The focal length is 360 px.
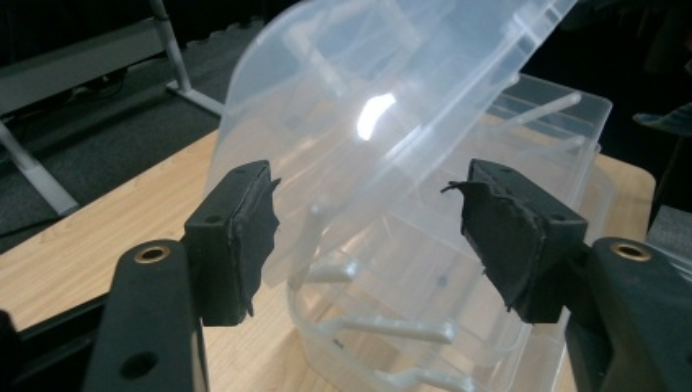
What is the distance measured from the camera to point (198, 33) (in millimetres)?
2219

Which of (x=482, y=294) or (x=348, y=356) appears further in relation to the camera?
(x=482, y=294)

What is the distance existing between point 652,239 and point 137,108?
2263 millimetres

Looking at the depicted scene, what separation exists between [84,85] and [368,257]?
6.856 ft

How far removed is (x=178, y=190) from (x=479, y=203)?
46.7 cm

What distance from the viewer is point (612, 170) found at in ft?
1.710

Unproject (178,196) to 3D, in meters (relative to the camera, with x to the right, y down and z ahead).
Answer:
(-0.226, 0.001, 0.476)

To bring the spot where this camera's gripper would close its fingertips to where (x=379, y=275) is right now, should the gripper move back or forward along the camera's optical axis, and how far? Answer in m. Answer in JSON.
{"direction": "forward", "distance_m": 0.280}

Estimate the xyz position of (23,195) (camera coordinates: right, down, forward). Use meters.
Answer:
(-1.236, -0.004, 1.347)

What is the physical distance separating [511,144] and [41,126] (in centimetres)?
206.3

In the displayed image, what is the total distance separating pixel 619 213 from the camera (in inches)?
18.30

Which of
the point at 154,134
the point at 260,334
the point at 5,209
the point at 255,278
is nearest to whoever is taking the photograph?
the point at 255,278

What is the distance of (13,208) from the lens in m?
1.305

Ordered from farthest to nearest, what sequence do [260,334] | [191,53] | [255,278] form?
[191,53], [260,334], [255,278]

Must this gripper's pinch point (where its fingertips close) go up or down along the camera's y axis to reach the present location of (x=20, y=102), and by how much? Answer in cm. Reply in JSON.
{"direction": "up", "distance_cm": 35.3}

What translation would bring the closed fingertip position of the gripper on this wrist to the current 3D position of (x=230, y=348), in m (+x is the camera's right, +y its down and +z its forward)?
(-0.115, 0.150, 0.230)

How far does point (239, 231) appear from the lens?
0.078m

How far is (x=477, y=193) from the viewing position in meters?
0.103

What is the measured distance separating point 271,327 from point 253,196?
298 mm

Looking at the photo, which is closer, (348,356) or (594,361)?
(594,361)

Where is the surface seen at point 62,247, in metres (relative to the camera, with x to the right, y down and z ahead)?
(-0.336, 0.061, 0.416)

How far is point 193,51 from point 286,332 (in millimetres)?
2373

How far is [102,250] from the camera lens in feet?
1.355

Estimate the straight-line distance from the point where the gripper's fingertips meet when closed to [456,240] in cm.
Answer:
34.4

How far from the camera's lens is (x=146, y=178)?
50.0cm

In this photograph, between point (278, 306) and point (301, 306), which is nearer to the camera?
point (301, 306)

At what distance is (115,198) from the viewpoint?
472 mm
